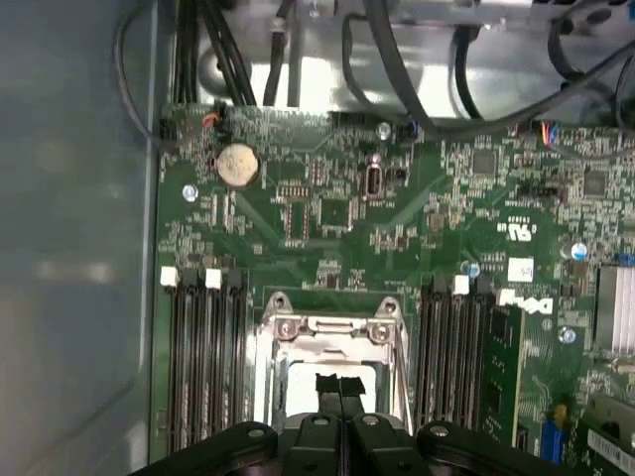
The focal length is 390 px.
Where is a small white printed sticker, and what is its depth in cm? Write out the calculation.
Pixel: (519, 267)
Edges: (508, 270), (533, 270)
Size in the image = 533 - 508 = 25 px
Real size ≈ 1.3 cm
Distance = focal length × real size / size in the image = 390 × 1.3 / 25 = 20.3 cm
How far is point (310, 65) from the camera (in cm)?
21.0
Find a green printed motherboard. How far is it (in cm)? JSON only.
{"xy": [492, 242], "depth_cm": 20.1}
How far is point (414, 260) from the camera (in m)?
0.200
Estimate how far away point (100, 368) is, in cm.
15.5
